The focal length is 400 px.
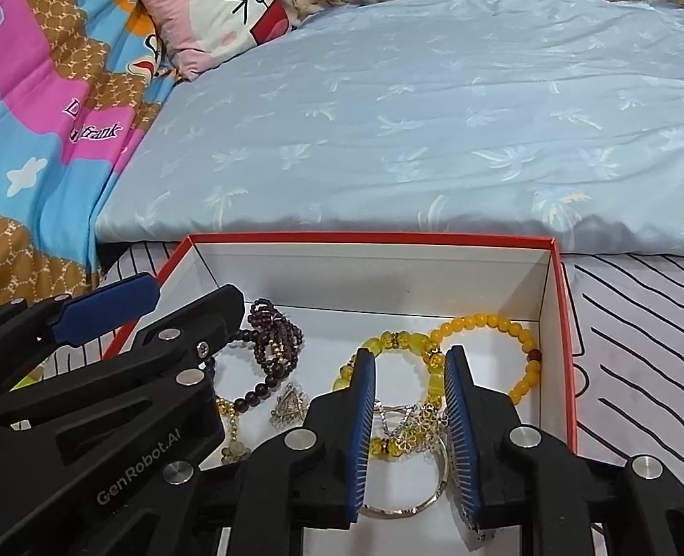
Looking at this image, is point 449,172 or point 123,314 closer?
point 123,314

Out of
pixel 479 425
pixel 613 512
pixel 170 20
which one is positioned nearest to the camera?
pixel 613 512

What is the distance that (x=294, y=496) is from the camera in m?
0.07

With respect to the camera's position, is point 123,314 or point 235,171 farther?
point 235,171

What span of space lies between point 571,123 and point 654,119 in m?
0.10

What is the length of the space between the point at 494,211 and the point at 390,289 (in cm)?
8.7

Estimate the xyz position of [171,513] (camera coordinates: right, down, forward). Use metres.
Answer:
(-0.032, 0.041, 0.058)

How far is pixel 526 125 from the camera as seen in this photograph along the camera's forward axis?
1.044 ft

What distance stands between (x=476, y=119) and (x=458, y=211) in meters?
0.14

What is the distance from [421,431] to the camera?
7.52 inches

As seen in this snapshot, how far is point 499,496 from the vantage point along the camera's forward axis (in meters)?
0.06

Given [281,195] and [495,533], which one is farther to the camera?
[281,195]

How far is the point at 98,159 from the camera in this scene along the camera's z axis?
43.9 cm

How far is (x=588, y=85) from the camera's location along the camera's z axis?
1.191ft

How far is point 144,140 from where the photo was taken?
515mm

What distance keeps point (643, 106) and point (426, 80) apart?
0.26 metres

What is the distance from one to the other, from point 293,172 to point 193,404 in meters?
0.28

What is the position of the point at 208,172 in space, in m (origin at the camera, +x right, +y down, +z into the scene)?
(-0.135, -0.103, 0.380)

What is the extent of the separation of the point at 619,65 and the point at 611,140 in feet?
0.87

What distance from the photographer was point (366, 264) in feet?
0.76

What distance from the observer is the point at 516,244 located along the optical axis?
0.19 m

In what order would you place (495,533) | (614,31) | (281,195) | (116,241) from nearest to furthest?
(495,533)
(281,195)
(116,241)
(614,31)

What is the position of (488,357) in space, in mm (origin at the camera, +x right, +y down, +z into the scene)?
(81, 45, 214)
